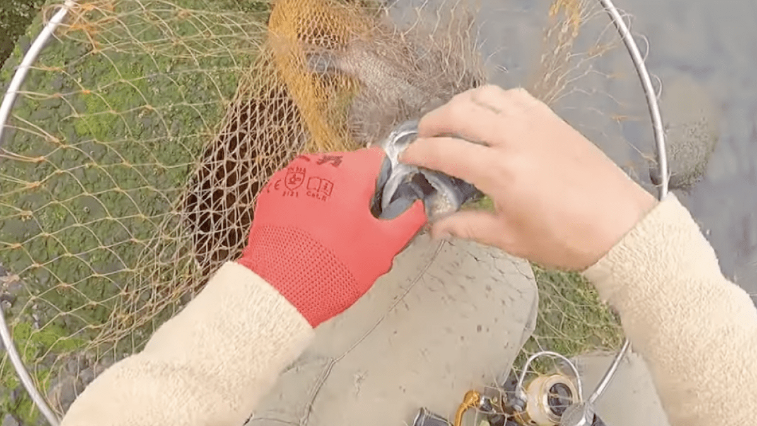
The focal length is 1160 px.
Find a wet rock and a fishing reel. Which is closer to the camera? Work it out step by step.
Wet rock: at (687, 131), depth ~ 146.5 cm
Fishing reel: at (525, 400), depth ~ 88.4 cm
Compare the depths: 88.4 < 146.5
Closer: fishing reel
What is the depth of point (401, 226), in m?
0.74
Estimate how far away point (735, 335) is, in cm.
70.1
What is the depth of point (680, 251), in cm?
70.6
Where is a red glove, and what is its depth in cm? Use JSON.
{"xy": [325, 232], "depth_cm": 71.3}
